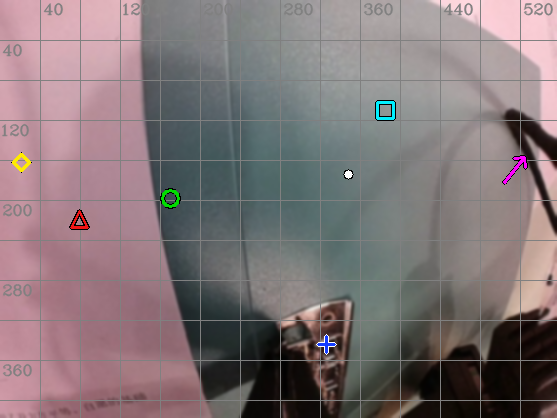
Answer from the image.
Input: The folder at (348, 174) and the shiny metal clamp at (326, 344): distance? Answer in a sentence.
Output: The distance is about 58 mm.
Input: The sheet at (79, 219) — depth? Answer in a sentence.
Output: That's 56 mm.
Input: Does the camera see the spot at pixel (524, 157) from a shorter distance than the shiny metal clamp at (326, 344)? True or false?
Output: False
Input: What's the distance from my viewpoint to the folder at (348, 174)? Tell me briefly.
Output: Maybe 85 mm.
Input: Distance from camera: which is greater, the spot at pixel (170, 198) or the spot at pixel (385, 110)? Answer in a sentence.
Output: I'd go with the spot at pixel (385, 110).
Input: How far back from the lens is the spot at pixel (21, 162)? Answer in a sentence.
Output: I'd estimate 50 mm.
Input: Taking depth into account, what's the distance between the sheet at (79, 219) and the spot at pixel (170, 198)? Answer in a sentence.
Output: It comes to 21 mm.
